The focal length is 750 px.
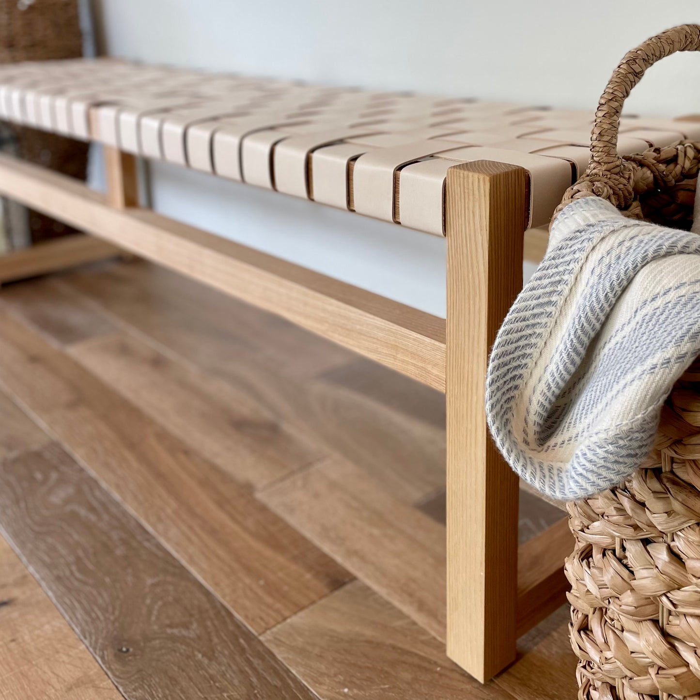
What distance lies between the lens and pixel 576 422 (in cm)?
42

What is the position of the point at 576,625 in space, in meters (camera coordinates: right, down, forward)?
(0.16, 0.19, 0.52)

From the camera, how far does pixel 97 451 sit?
1.04 meters

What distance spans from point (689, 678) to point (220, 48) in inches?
53.8

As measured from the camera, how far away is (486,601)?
2.02ft

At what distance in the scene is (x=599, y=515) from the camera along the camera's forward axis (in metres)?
0.46

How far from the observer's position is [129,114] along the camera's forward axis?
3.05 feet

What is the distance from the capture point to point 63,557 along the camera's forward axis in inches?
32.6

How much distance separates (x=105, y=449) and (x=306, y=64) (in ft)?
2.37

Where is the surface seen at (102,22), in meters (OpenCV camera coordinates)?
(-0.60, -0.79, 1.82)

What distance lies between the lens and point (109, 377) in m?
1.27

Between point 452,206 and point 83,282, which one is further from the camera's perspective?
point 83,282

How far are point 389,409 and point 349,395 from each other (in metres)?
0.08

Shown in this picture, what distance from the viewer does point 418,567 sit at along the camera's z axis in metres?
0.80

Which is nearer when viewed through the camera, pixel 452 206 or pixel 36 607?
pixel 452 206

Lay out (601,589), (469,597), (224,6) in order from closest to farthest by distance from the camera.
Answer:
1. (601,589)
2. (469,597)
3. (224,6)

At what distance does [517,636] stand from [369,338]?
300 millimetres

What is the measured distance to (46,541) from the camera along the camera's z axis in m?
0.86

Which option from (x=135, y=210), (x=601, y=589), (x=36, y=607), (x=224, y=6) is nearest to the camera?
(x=601, y=589)

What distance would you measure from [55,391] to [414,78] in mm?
748

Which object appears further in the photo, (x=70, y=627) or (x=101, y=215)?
(x=101, y=215)

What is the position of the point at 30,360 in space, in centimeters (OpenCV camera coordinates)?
(-57, 2, 134)

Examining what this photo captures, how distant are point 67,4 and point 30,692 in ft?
5.09
